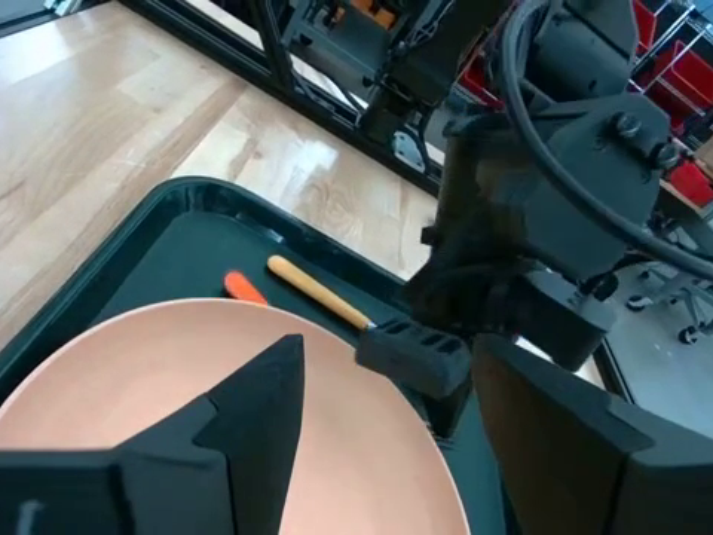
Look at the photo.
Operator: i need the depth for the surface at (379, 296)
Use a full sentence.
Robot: The distance from the camera to the surface at (379, 296) is 0.437 m.
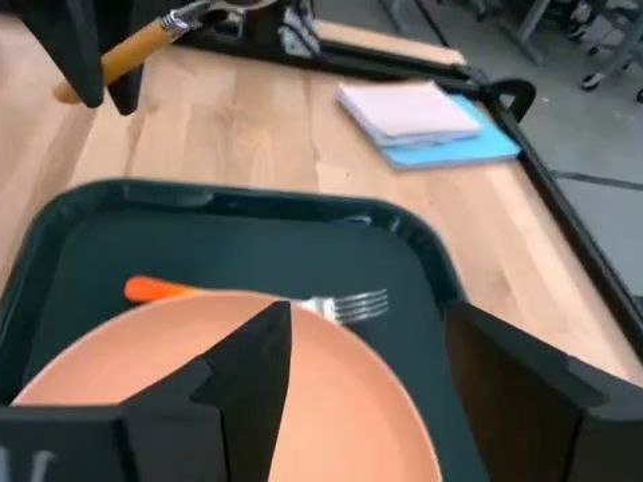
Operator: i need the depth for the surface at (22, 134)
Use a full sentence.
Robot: The distance from the camera to the surface at (22, 134) is 0.399 m.
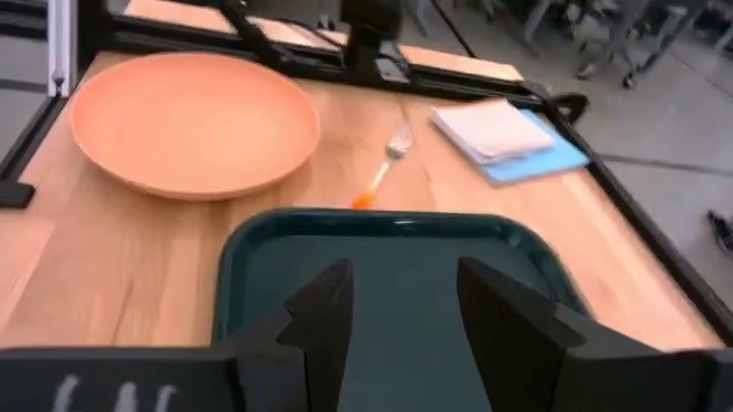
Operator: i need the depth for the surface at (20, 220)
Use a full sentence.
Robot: The distance from the camera to the surface at (20, 220) is 0.300 m.
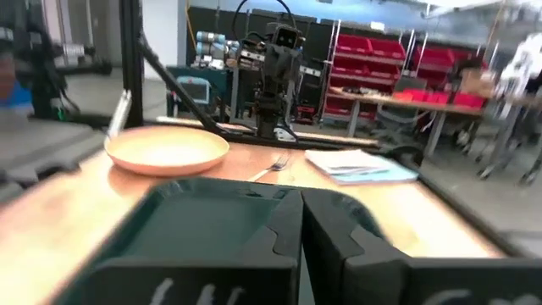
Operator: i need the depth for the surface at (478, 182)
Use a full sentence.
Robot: The distance from the camera to the surface at (478, 182) is 2.947 m.
